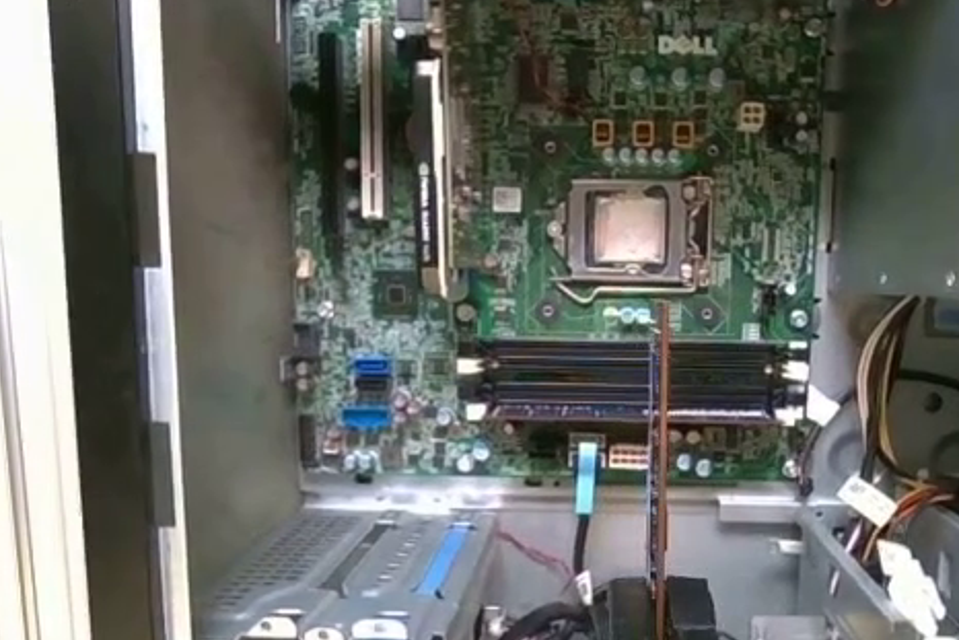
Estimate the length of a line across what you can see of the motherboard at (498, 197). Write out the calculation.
Actual span ~ 24.3 cm
Edges: (295, 197), (818, 197)
Apparent span = 818 - 295 = 523 px
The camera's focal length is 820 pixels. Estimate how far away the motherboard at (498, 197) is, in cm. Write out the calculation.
Distance from the camera = focal length * actual span / apparent span = 820 * 24.3 / 523 = 38.1 cm
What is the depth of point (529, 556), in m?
0.417
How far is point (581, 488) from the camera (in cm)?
37.7
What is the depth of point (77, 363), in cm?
23.0
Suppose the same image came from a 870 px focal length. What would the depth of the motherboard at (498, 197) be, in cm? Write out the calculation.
Distance from the camera = focal length * actual span / apparent span = 870 * 24.3 / 523 = 40.4 cm
